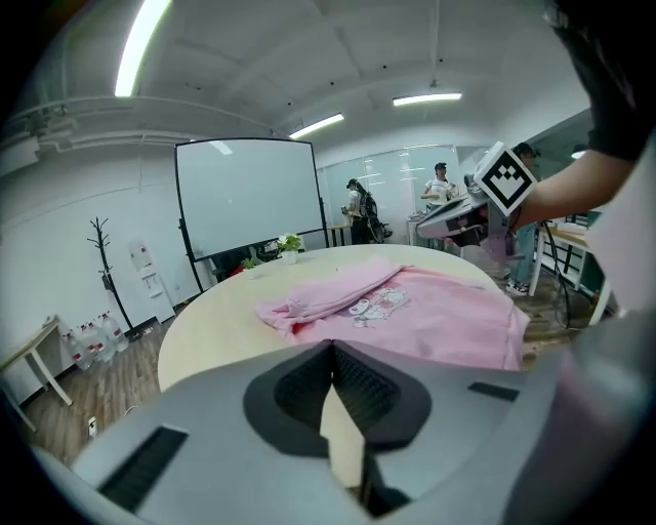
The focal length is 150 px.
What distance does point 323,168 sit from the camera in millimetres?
3869

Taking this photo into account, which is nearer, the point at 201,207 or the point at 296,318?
the point at 296,318

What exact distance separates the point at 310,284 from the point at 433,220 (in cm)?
32.9

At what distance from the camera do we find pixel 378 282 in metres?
0.374

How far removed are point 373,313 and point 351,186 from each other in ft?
8.918

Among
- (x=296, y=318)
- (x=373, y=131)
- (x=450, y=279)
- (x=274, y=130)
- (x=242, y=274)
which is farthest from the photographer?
(x=373, y=131)

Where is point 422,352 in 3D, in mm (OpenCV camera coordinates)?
(124, 115, 169)

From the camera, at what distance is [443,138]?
2374 millimetres

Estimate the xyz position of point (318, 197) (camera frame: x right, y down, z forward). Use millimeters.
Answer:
(-106, -676, 1463)

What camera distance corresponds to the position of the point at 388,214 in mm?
3573

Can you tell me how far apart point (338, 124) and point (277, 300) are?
4742 mm

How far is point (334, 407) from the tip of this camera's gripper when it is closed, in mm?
99

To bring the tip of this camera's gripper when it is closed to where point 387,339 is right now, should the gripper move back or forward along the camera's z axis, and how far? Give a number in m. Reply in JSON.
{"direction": "forward", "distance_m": 0.090}

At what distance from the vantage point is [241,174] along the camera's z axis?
3.295ft

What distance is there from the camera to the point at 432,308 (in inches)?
9.75

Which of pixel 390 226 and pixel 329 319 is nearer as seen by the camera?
pixel 329 319

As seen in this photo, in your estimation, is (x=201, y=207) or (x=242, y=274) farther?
(x=201, y=207)

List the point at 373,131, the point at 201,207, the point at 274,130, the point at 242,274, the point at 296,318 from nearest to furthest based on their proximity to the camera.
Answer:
the point at 296,318 < the point at 242,274 < the point at 201,207 < the point at 274,130 < the point at 373,131

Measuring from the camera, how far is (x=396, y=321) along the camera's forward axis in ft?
0.777

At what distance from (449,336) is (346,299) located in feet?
0.643

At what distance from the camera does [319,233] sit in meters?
4.645

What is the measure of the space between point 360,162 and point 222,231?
369.0 cm

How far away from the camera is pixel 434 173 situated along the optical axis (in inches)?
109.33

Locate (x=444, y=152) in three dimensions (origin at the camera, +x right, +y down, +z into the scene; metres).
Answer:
(2.565, -2.511, 2.490)

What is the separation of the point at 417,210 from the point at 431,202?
1.297 metres

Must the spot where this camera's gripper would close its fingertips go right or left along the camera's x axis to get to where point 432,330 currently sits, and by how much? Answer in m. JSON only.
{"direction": "right", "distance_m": 0.150}

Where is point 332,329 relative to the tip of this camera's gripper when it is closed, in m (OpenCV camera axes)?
(-0.002, 0.054, 0.133)
